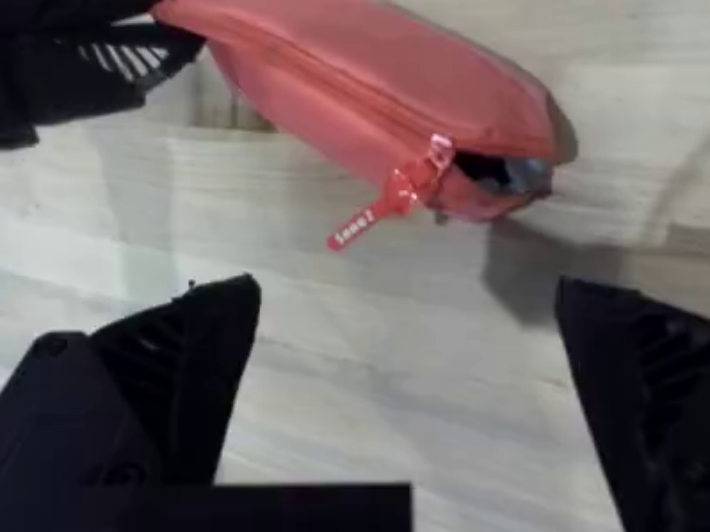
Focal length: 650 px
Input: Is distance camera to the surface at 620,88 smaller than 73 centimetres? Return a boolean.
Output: true
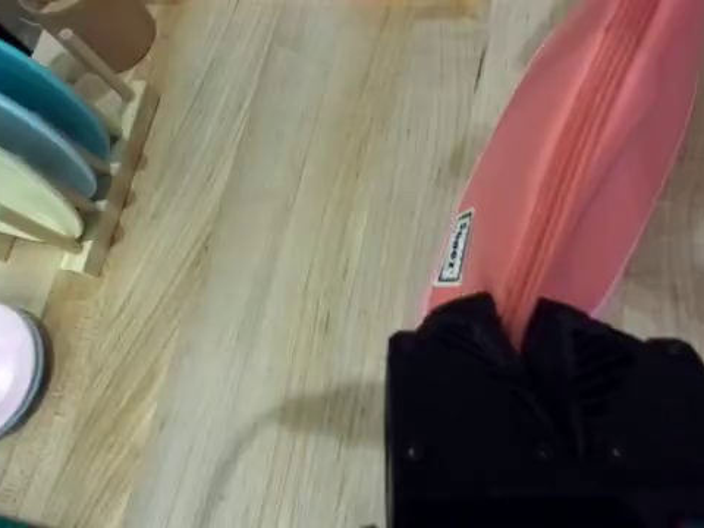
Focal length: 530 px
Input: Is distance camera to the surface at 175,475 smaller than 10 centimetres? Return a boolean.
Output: false
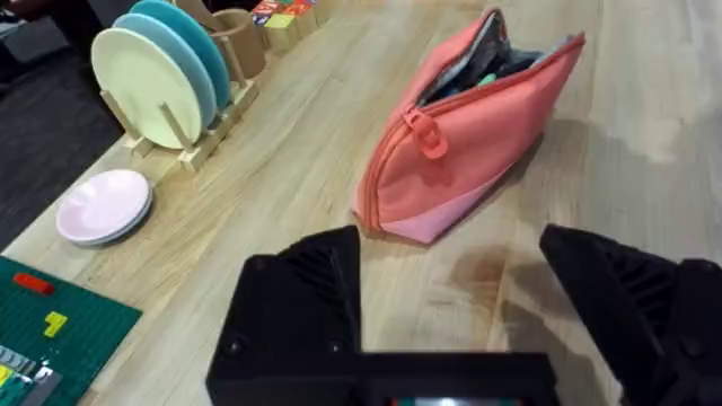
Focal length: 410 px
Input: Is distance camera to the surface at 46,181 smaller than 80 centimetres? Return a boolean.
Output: false
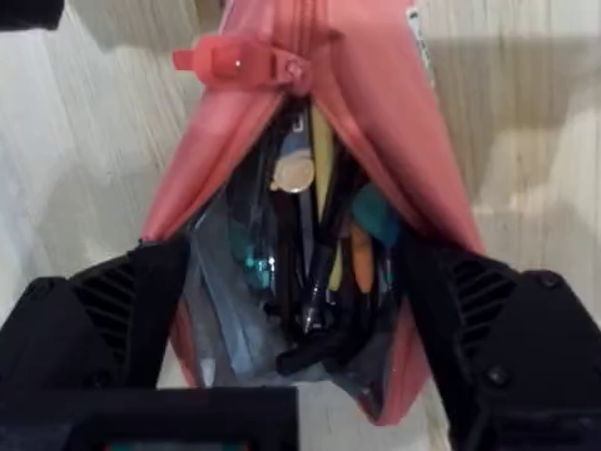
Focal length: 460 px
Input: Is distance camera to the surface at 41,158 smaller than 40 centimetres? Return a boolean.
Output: true
